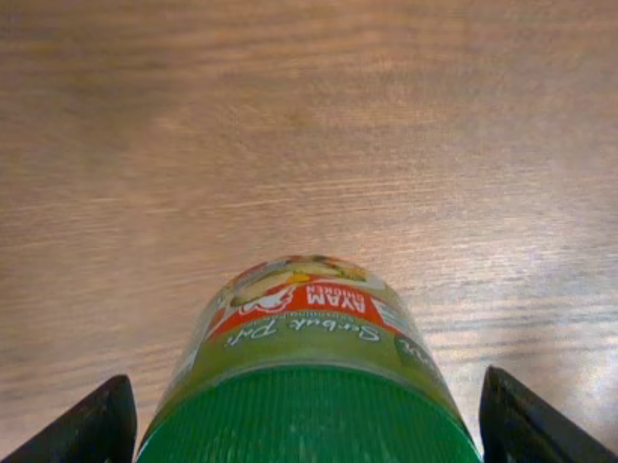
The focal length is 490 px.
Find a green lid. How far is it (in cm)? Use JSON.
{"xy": [319, 424], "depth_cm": 6.6}
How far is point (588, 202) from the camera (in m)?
0.26
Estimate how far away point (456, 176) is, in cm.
25.1
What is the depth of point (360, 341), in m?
0.08
